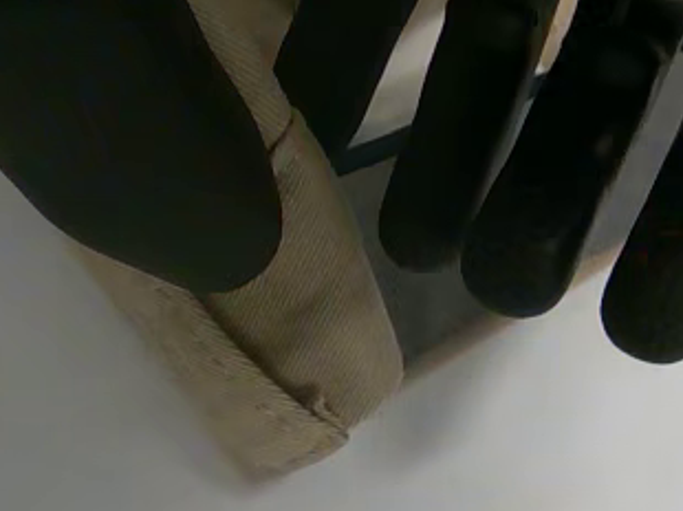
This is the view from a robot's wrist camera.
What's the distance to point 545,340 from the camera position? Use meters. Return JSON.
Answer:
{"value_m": 0.199}
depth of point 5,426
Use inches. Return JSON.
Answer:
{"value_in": 5.7}
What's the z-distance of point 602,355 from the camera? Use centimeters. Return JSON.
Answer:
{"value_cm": 20.5}
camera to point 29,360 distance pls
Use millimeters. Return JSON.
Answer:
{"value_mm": 150}
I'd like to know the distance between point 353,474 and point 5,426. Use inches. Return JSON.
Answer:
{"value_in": 2.5}
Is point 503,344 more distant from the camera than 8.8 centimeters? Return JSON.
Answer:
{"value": true}
